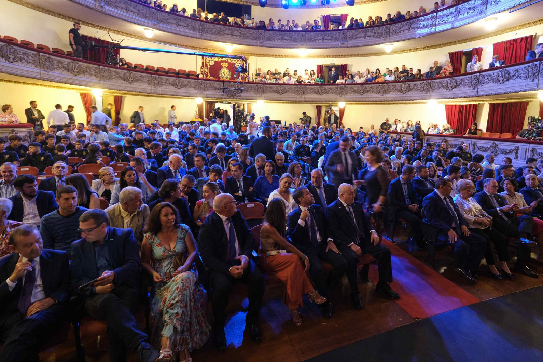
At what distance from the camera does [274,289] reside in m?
3.39

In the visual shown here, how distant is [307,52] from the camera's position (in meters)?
16.7

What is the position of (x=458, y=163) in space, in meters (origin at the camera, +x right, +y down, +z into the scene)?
(3.31, -0.31, 4.77)

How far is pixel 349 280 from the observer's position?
2971 mm

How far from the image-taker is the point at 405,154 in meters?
6.74

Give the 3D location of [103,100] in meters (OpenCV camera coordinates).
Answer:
(-7.39, -3.61, 13.13)

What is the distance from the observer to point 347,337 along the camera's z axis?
2.55 metres

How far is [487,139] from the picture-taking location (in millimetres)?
9049

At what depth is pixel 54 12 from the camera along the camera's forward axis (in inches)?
447

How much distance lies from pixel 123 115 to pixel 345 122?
11.8m

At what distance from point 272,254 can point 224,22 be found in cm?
1586

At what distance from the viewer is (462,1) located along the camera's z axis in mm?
10669

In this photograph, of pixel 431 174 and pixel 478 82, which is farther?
pixel 478 82

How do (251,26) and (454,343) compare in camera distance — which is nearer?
(454,343)

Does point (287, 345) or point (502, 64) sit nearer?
point (287, 345)

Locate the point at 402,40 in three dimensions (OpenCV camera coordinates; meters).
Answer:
(6.46, -6.91, 13.20)

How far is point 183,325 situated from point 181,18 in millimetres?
15512

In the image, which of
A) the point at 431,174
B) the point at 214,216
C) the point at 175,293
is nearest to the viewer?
the point at 175,293

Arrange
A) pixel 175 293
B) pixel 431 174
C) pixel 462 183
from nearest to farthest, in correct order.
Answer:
pixel 175 293
pixel 462 183
pixel 431 174

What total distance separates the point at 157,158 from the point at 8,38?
722cm

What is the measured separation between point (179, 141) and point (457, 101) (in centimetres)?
1172

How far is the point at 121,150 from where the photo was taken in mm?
5605

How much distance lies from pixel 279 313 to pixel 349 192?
146 centimetres
